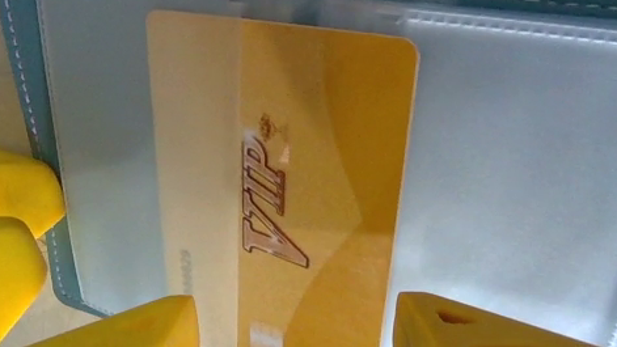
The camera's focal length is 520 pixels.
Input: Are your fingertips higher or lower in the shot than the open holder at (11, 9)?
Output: The fingertips are lower in the shot.
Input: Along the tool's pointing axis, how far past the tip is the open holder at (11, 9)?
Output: Close to 0.06 metres.
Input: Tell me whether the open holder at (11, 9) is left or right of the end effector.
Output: Confirmed: left.
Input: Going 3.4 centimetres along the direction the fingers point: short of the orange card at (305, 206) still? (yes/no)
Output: No.
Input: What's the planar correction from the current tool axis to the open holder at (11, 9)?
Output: Move 0.07 metres to the left and 0.04 metres up.
